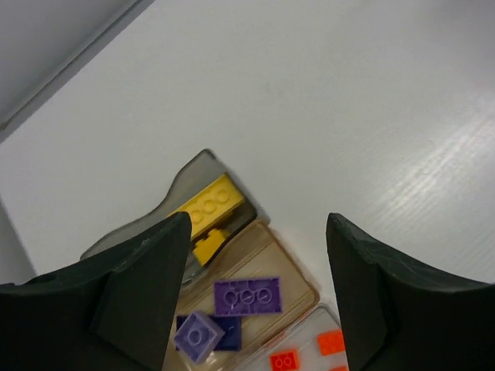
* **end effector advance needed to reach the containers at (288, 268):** 5.4 centimeters.
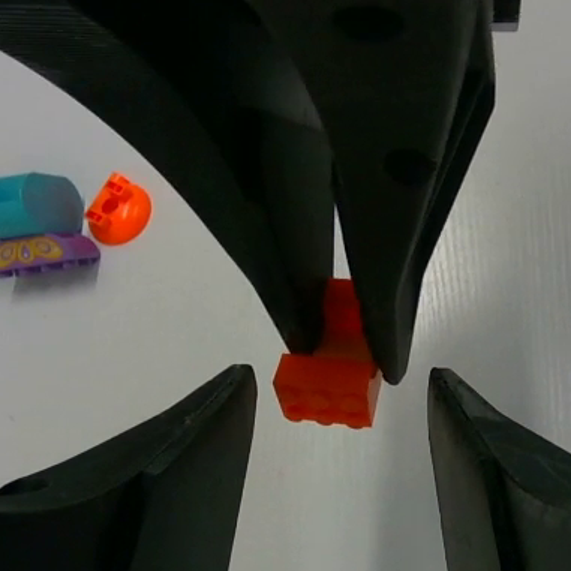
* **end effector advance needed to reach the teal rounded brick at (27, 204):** 19.2 centimeters.
